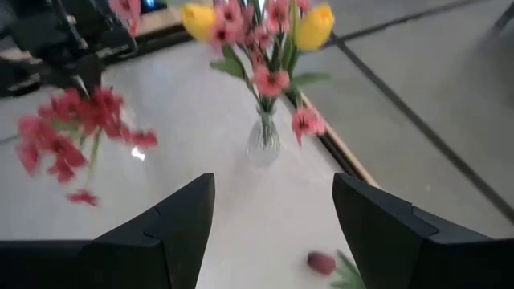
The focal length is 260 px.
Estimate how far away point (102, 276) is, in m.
0.036
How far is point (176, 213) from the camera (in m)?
0.069
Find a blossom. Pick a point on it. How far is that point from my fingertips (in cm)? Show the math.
Where the fingertips would meet: at (281, 186), depth ≈ 10.9 cm
Blossom: at (307, 124), depth ≈ 23.2 cm
Forward = object depth - fingertip depth = 23.2 - 10.9 = 12.3 cm
Right of the fingertips ≈ 3.5 cm
Down from the fingertips ≈ -3.4 cm
Total distance = √(forward² + right² + down²) = √(12.3² + 3.5² + (-3.4)²) = 13.2 cm
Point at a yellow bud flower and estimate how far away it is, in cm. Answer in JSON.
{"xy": [313, 30], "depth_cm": 26.1}
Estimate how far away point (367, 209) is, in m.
0.081
